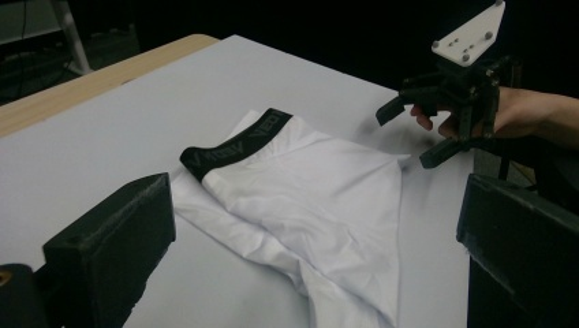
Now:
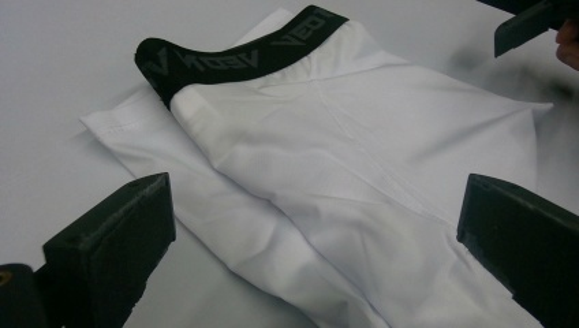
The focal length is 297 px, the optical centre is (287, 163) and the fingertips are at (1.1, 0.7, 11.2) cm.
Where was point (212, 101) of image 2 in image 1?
[223, 176]
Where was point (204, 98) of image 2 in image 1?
[219, 175]
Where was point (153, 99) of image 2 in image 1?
[191, 176]
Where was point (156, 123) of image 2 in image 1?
[194, 190]
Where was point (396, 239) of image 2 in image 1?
[322, 235]
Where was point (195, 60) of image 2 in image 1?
[211, 154]
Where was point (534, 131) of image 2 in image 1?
[400, 171]
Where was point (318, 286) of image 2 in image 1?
[286, 259]
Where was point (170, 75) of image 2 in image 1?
[201, 166]
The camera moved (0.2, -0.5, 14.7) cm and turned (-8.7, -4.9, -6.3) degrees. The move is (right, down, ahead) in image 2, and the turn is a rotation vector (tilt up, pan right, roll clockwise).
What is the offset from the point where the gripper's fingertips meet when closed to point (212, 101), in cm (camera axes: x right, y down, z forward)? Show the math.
Same point in image 1: (223, 176)
Lens distortion: small
Corrected for the turn = (223, 176) rotated by (8.7, 4.9, 6.3) degrees = (250, 125)
Disparity in x = 250 - 212 = 38 px
Pixels from centre = 250 - 287 = -37 px
Depth = (focal length * move right - pixels from centre * move ahead) / disparity = (297 * 0.2 - (-37) * 14.7) / 38 = (59.4 - (-543.9)) / 38 = 603.3 / 38 = 15.9 cm
Right of the camera = (x - centre x) * depth / focal length = (212 - 287) * 15.9 / 297 = -4.0 cm
Down from the camera = (y - centre y) * depth / focal length = (101 - 163) * 15.9 / 297 = -3.3 cm
From the fingertips = (right, down, depth) - fingertips = (-4.0, -3.3, 15.9) - (1.1, 0.7, 11.2) = (-5.1, -4.0, 4.7) cm
Between the fingers? no
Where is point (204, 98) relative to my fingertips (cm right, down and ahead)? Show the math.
Same point in image 1: (219, 175)
Lens distortion: small
Corrected for the turn = (219, 175) rotated by (8.7, 4.9, 6.3) degrees = (246, 124)
Disparity in x = 246 - 204 = 42 px
Pixels from centre = 246 - 287 = -41 px
Depth = (focal length * move right - pixels from centre * move ahead) / disparity = (297 * 0.2 - (-41) * 14.7) / 42 = (59.4 - (-602.7)) / 42 = 662.1 / 42 = 15.8 cm
Right of the camera = (x - centre x) * depth / focal length = (204 - 287) * 15.8 / 297 = -4.4 cm
Down from the camera = (y - centre y) * depth / focal length = (98 - 163) * 15.8 / 297 = -3.5 cm
From the fingertips = (right, down, depth) - fingertips = (-4.4, -3.5, 15.8) - (1.1, 0.7, 11.2) = (-5.5, -4.2, 4.6) cm
Between the fingers? no
